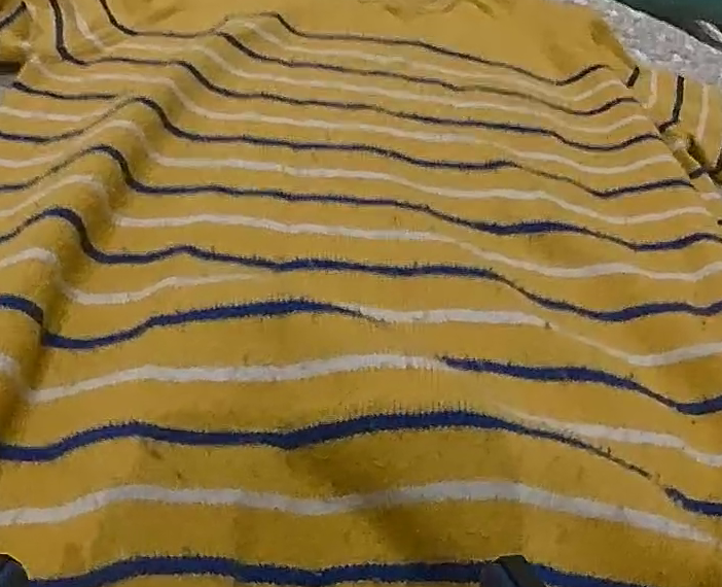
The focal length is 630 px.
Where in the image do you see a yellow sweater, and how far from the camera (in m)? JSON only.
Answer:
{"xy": [345, 357], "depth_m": 0.173}

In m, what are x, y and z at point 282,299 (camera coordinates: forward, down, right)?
(0.185, 0.002, -0.023)

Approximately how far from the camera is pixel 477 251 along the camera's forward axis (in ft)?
0.782

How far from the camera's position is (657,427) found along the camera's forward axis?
0.189m

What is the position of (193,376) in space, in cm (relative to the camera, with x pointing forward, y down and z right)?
(16.9, 2.2, -4.6)

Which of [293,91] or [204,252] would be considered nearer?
[204,252]

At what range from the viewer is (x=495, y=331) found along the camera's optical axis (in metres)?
0.204

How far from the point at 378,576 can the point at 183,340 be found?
0.086 meters

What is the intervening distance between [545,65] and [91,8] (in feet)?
0.945

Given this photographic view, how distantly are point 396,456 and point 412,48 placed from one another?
11.22 inches

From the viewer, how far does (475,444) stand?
0.498ft

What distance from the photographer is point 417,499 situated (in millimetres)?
146

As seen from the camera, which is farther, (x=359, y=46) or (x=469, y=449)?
(x=359, y=46)

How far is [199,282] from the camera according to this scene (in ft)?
0.644

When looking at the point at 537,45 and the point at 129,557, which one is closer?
the point at 129,557

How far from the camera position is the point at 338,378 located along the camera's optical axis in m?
0.169

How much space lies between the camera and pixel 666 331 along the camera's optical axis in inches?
8.65

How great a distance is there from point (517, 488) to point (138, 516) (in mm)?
91
